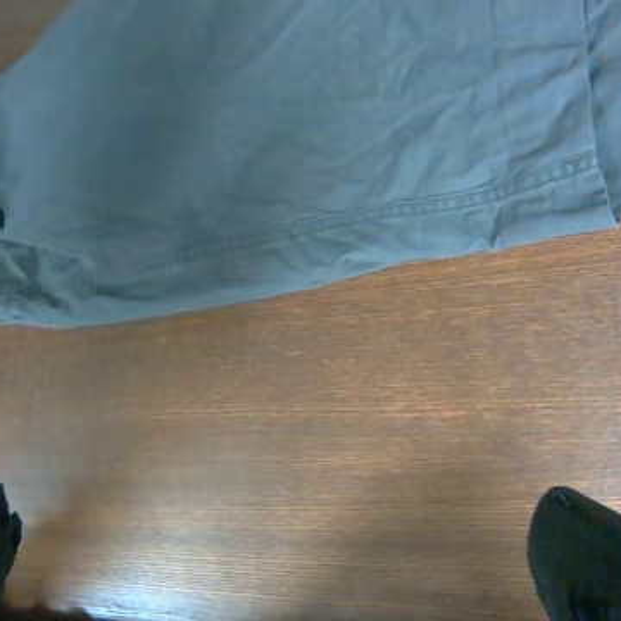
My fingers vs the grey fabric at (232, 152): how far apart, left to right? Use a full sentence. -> Taken left-right from the claw, the grey fabric at (232, 152) is located 3.1 cm left.
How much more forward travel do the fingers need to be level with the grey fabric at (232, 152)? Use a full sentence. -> Projected onto the approach axis, the distance from the fingertips to the grey fabric at (232, 152) comes to 34.8 cm.
